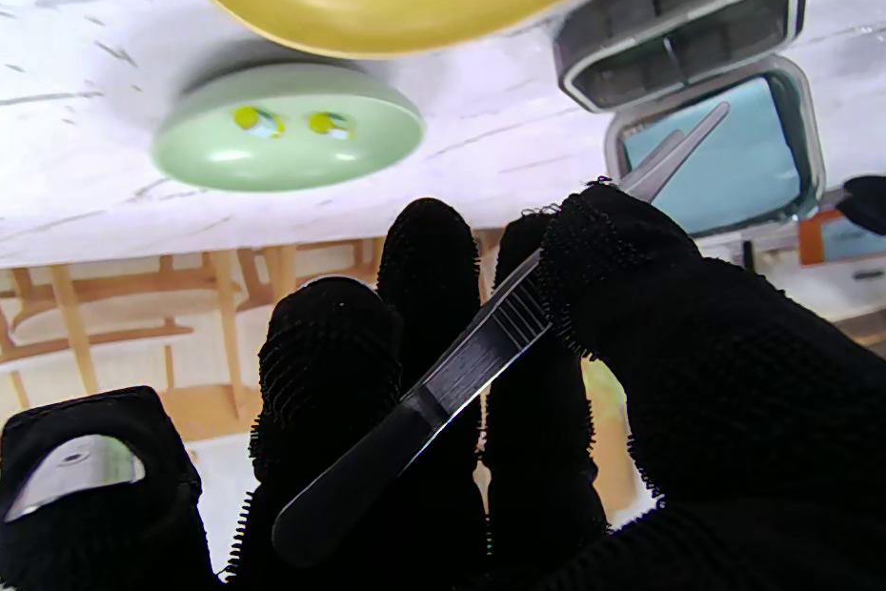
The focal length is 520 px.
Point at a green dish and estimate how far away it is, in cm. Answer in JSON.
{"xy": [290, 127], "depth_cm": 20.2}
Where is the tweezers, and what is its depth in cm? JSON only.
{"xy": [315, 520], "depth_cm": 8.9}
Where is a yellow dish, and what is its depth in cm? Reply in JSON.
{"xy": [361, 25], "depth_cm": 13.0}
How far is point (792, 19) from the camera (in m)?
0.163
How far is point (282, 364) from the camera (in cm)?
8.9
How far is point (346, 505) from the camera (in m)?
0.090
